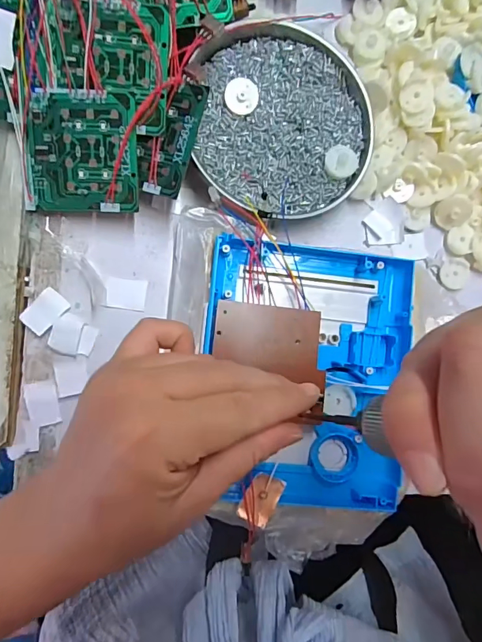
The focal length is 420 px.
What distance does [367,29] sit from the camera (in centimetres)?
31.7

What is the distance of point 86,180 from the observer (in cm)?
27.4

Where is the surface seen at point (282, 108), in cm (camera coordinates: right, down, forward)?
(3.0, -15.5, 30.9)

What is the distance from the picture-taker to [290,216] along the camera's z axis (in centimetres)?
30.6

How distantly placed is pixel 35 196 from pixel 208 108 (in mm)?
131

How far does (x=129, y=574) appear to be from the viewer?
342 mm

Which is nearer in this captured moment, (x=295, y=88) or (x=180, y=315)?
(x=180, y=315)

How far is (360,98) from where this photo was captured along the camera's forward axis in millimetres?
309

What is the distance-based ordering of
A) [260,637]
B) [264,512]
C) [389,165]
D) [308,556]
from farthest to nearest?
[389,165] > [308,556] > [264,512] > [260,637]

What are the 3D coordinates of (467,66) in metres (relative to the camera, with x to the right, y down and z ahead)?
(0.163, -0.183, 0.304)

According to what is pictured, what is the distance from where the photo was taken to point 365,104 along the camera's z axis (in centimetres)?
30.7

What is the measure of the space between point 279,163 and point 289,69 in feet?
0.222

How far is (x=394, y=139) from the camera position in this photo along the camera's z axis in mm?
319

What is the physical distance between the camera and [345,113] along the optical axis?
310 mm

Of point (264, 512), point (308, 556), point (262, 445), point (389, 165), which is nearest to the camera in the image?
point (262, 445)

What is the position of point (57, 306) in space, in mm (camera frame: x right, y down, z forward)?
(-125, -10, 289)

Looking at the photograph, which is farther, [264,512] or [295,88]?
[295,88]

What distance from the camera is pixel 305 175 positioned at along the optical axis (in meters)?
0.306

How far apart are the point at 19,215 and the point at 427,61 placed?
0.306 m

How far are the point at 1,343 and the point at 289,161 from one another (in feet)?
0.768

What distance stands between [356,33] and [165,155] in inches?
7.20

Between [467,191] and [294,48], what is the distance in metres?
0.164

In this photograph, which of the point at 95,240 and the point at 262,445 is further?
the point at 95,240
